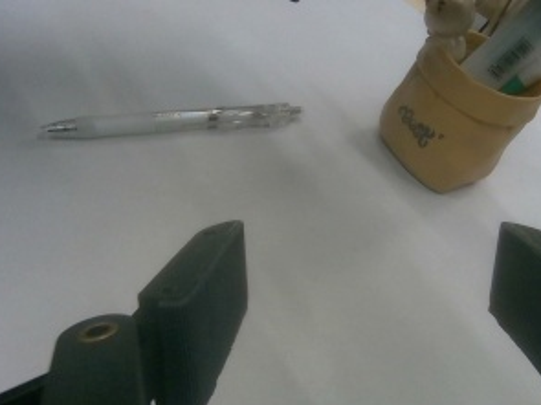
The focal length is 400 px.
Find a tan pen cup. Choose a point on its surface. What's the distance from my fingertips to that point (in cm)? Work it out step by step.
Where the fingertips would meet: at (364, 250), depth ≈ 11.2 cm
Tan pen cup: at (452, 121), depth ≈ 22.7 cm
Ahead = object depth - fingertip depth = 22.7 - 11.2 = 11.5 cm
Right of the fingertips ≈ 6.0 cm
Down from the fingertips ≈ -6.5 cm
Total distance = √(ahead² + right² + down²) = √(11.5² + 6.0² + (-6.5)²) = 14.5 cm
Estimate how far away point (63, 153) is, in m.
0.203
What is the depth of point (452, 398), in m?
0.175
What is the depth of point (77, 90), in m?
0.234
